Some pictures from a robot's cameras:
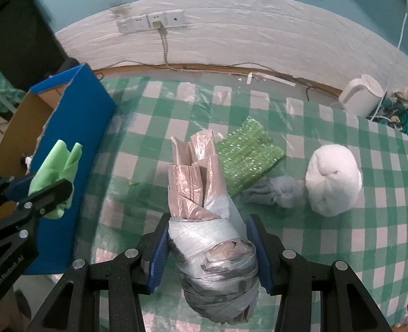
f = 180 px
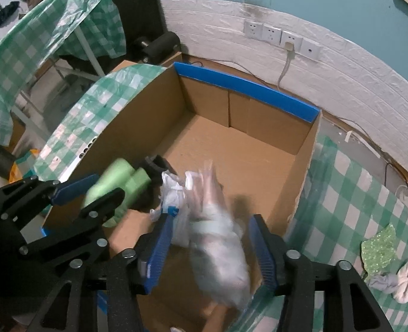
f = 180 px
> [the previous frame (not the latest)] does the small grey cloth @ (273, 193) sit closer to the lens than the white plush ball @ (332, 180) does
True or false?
false
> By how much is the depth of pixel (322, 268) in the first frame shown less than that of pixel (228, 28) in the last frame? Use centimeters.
60.6
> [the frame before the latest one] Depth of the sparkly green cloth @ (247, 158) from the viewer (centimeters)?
23.7
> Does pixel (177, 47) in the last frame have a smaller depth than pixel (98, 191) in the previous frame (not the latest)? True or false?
false
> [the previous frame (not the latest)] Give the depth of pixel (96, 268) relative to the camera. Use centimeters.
6.5
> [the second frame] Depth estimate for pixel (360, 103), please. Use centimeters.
52.9
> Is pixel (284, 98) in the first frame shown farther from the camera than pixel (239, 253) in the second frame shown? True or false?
true
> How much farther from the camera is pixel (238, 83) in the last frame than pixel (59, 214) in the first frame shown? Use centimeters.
10.5
